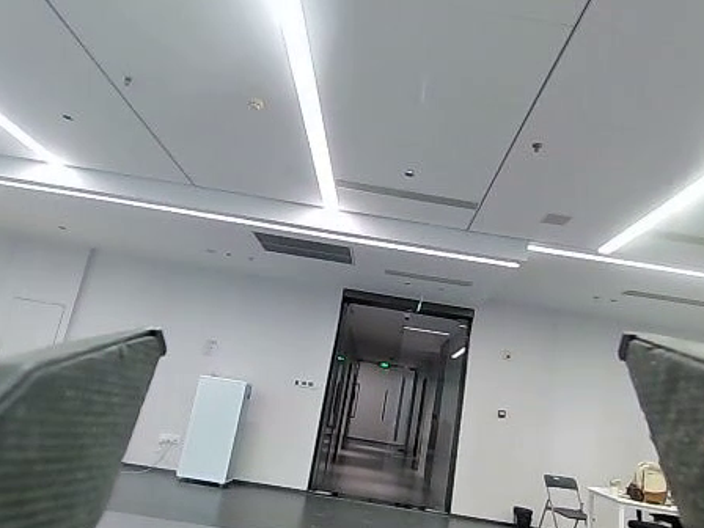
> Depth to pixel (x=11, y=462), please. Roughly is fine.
Pixel (x=11, y=462) sits about 6 cm away.
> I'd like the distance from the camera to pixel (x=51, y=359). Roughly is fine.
Roughly 7 cm from the viewpoint.
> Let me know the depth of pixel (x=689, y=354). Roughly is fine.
7 cm from the camera.
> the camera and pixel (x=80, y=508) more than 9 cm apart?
no
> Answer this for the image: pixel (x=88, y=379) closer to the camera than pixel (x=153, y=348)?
yes
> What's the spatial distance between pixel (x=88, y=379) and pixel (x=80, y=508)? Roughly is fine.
roughly 2 cm
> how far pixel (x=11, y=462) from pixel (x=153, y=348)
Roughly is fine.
Straight line: 4 cm.
